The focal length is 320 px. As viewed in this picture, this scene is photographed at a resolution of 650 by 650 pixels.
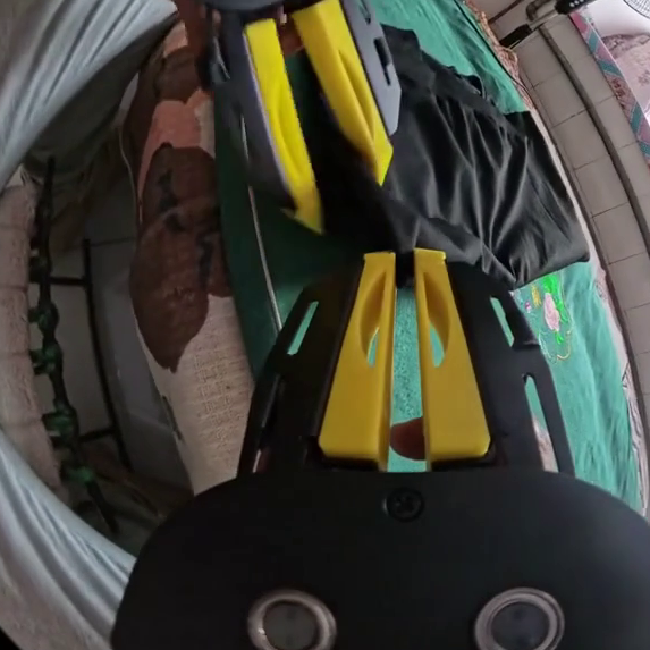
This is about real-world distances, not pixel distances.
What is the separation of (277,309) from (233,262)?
0.171 feet

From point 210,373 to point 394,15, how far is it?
31.15 inches

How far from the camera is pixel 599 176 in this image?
3.479 feet

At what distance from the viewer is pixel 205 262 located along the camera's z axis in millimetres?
256

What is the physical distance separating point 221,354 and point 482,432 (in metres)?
0.22

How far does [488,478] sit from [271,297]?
22.5 centimetres

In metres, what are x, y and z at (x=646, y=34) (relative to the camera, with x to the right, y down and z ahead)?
(2.248, -2.121, 0.826)

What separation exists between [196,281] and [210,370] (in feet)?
0.23

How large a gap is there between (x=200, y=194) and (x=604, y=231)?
177.7 cm

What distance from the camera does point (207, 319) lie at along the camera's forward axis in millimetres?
253

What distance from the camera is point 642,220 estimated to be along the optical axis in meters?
0.94

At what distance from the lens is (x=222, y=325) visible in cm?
25.6

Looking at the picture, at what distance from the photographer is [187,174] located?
257 mm

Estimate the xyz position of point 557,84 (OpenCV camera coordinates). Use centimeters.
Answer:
(116.9, -126.3, 104.7)

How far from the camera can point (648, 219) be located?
90.6cm

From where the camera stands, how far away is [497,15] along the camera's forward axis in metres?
1.07

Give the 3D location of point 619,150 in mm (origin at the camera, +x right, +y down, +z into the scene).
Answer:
(1374, -803, 911)

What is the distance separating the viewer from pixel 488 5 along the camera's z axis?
3.274 ft
